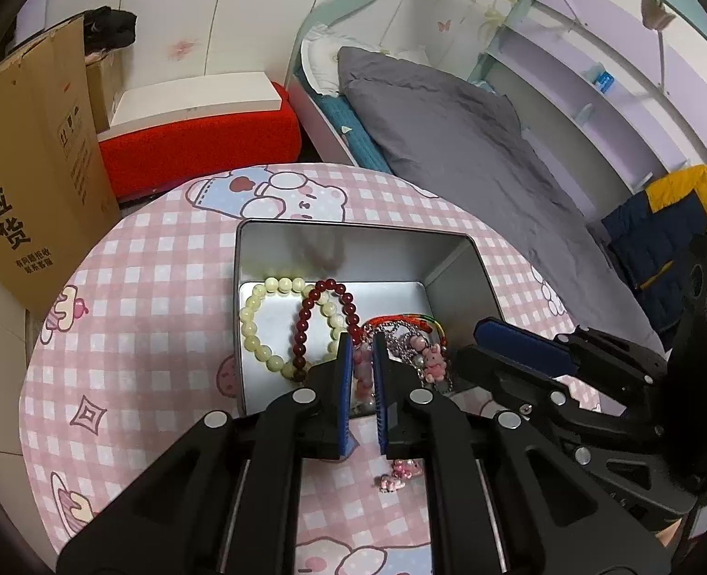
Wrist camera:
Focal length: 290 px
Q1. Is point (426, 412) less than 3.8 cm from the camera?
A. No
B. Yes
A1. A.

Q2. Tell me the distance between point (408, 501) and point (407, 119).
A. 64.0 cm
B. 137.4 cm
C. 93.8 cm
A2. C.

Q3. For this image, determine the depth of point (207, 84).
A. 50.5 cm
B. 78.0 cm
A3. B.

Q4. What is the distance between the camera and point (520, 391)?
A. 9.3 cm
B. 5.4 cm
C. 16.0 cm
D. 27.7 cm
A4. A.

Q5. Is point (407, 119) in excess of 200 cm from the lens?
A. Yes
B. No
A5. B.

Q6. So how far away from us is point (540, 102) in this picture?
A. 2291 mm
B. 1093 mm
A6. B.

